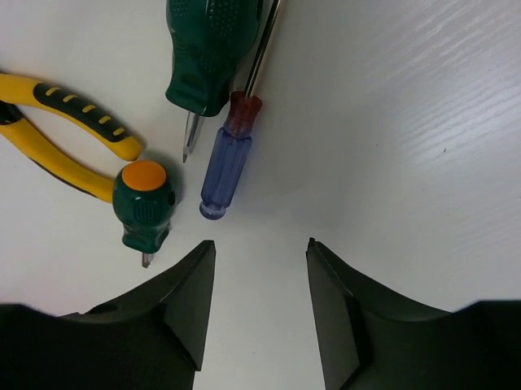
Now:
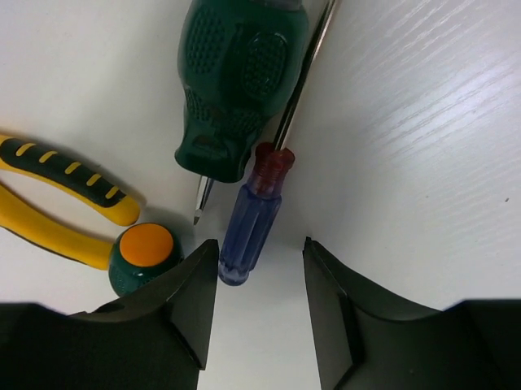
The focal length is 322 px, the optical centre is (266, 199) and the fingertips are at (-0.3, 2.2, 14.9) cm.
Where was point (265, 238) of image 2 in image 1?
[239, 175]
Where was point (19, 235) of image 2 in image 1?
[42, 166]
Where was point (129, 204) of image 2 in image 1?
[132, 142]
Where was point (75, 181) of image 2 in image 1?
[89, 118]
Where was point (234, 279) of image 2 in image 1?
[211, 212]
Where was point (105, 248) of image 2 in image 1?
[112, 184]
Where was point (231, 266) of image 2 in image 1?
[210, 200]
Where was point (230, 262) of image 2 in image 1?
[209, 196]
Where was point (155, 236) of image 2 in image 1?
[152, 169]
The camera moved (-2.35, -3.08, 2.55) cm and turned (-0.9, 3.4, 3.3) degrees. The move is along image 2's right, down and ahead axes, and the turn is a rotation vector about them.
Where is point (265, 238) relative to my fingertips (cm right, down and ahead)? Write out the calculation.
Match in image 1: (239, 175)
Lens distortion: small
Corrected for the turn = (239, 175) rotated by (0.9, -3.4, -3.3) degrees = (218, 172)
Shift in y = 172 − 238 = -66 px
Pixels from centre = 172 − 199 = -27 px
Depth = (focal length × move down − pixels from centre × move ahead) / shift = (322 × (-3.08) − (-27) × 2.55) / (-66) = (-991.76 − (-68.85)) / (-66) = -922.91 / (-66) = 14.0 cm
Right of the camera = (x − centre x) × depth / focal length = (265 − 266) × 14.0 / 322 = 0.0 cm
Down from the camera = (y − centre y) × depth / focal length = (238 − 199) × 14.0 / 322 = 1.7 cm
Offset = (right, down, depth) − fingertips = (0.0, 1.7, 14.0) − (-0.3, 2.2, 14.9) = (0.3, -0.5, -0.9) cm
Between the fingers? yes
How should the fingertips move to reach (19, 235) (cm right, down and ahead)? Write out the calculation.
Match in image 1: (42, 166)
Lens distortion: small
Corrected for the turn = (42, 166) rotated by (0.9, -3.4, -3.3) degrees = (10, 173)
Shift in y = 173 − 235 = -62 px
Pixels from centre = 173 − 199 = -26 px
Depth = (focal length × move down − pixels from centre × move ahead) / shift = (322 × (-3.08) − (-26) × 2.55) / (-62) = (-991.76 − (-66.3)) / (-62) = -925.46 / (-62) = 14.9 cm
Right of the camera ≈ -11.6 cm
Down from the camera ≈ 1.7 cm
Offset = (right, down, depth) − fingertips = (-11.6, 1.7, 14.9) − (-0.3, 2.2, 14.9) = (-11.3, -0.5, 0.0) cm
Between the fingers? no
